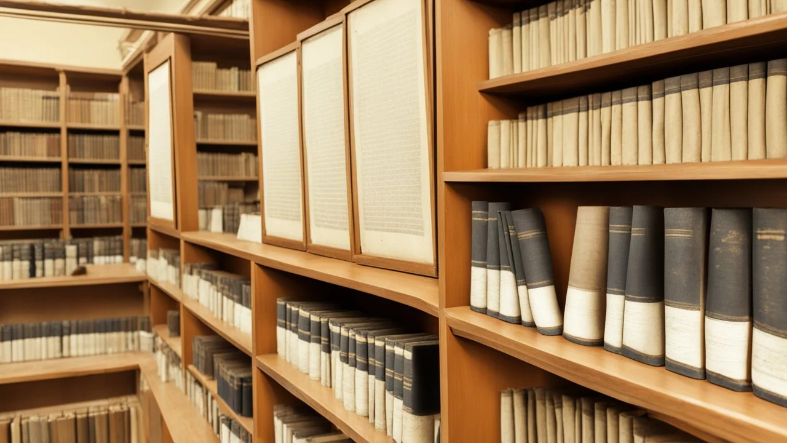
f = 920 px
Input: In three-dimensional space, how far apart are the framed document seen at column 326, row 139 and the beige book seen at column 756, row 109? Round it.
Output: Approximately 1.3m.
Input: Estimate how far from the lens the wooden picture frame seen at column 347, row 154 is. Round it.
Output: Approximately 2.4m.
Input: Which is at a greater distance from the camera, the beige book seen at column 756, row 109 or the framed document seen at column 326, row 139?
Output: The framed document.
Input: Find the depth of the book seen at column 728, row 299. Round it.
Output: Approximately 1.5m.
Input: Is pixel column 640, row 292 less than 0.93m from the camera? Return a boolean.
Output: False
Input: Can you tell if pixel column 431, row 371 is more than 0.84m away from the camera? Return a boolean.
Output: True
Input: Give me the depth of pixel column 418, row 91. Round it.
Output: Approximately 2.1m.
